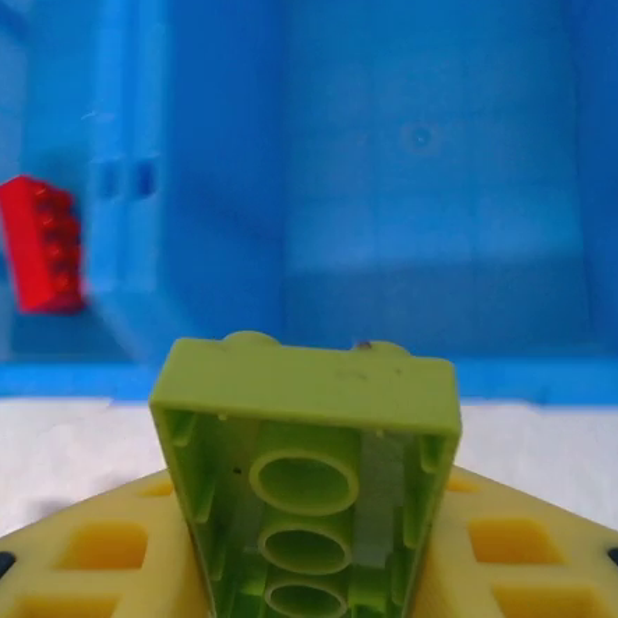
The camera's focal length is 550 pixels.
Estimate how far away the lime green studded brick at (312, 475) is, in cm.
6.0
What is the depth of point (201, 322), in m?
0.166
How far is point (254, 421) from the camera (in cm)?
6.1
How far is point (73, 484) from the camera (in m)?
0.269
